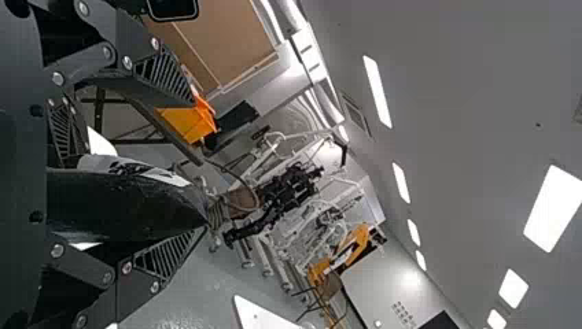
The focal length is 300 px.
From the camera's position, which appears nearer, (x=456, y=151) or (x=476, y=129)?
(x=476, y=129)

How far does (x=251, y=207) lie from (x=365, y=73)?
2933 millimetres

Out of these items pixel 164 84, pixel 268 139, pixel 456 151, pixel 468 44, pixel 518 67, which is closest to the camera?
pixel 164 84

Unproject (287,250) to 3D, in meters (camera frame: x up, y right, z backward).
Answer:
(-1.586, -0.147, -5.417)

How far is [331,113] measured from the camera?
6737mm

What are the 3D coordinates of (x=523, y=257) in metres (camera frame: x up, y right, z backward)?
(-1.097, 2.654, -3.439)

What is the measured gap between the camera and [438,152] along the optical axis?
12.354ft

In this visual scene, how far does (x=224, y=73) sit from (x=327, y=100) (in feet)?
10.67

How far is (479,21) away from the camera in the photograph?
2.04m

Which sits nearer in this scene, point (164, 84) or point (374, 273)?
point (164, 84)

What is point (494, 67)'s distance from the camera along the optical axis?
2165 mm

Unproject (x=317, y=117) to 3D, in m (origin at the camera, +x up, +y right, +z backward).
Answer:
(1.016, 0.487, -6.596)

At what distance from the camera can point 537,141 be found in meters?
2.22

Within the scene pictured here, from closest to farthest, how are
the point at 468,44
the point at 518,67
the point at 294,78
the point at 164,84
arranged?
the point at 164,84
the point at 518,67
the point at 468,44
the point at 294,78

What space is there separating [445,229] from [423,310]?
385.9 centimetres

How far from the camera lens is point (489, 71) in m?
2.23

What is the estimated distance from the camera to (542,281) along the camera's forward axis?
3409 mm

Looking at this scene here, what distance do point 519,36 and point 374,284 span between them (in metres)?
7.82

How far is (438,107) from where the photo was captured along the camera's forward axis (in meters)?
3.15

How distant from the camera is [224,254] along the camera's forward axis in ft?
10.36

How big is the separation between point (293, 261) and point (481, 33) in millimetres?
4599

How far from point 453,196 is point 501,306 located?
8.250 ft

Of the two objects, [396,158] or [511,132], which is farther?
[396,158]
